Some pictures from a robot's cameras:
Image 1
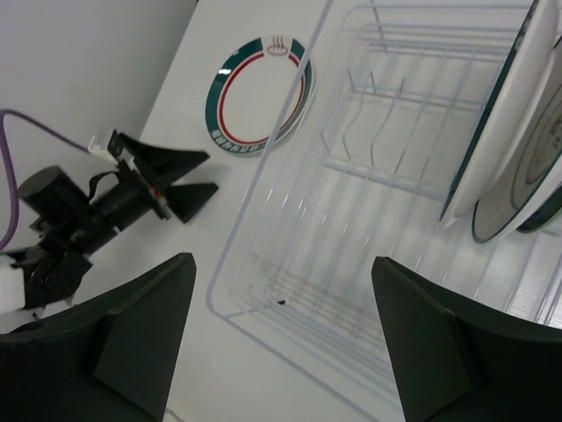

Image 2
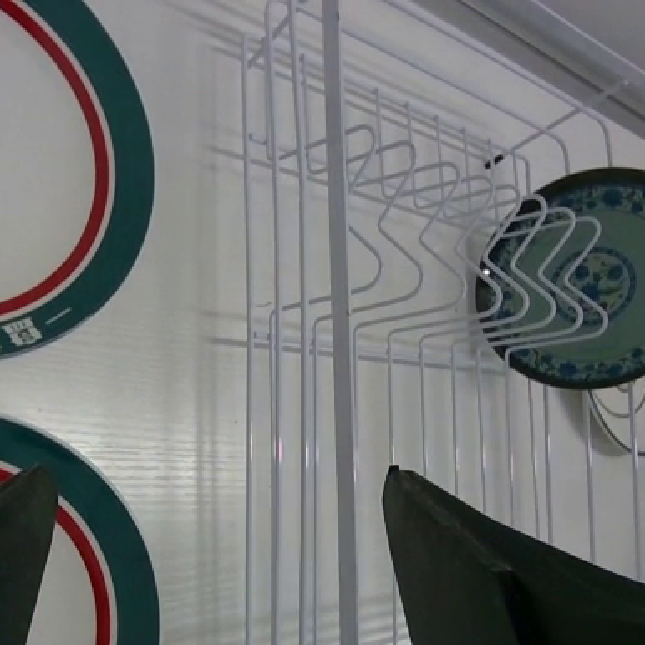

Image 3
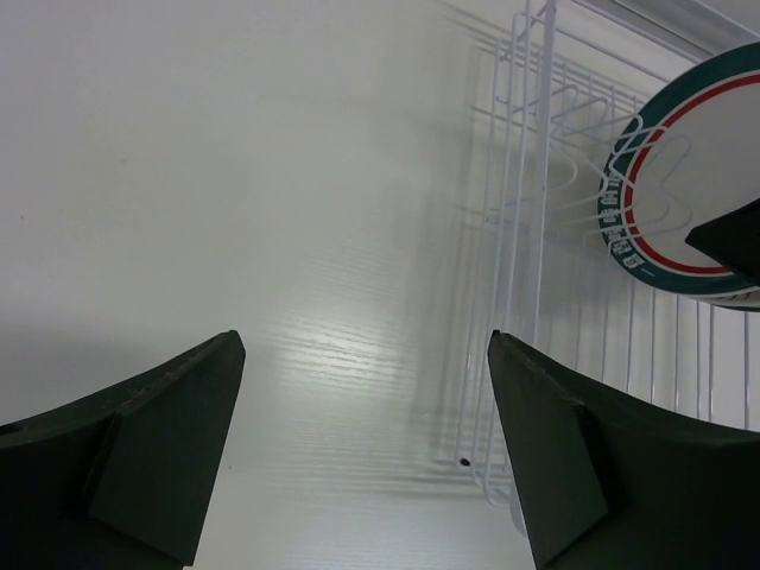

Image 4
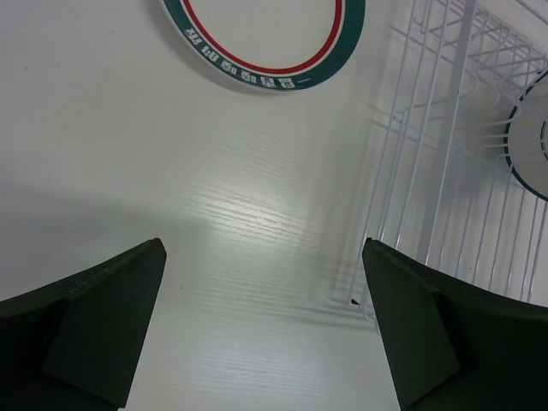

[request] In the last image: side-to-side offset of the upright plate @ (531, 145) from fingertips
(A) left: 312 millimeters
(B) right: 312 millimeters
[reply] B
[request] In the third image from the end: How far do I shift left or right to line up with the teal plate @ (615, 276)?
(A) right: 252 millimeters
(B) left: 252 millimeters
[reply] A
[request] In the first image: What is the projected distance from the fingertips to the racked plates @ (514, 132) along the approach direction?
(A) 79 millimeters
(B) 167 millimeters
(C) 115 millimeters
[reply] C
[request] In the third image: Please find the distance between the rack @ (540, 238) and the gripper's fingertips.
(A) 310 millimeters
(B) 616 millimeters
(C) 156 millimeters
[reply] A
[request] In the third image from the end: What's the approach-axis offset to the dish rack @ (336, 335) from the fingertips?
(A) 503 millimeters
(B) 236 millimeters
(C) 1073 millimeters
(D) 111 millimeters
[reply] D
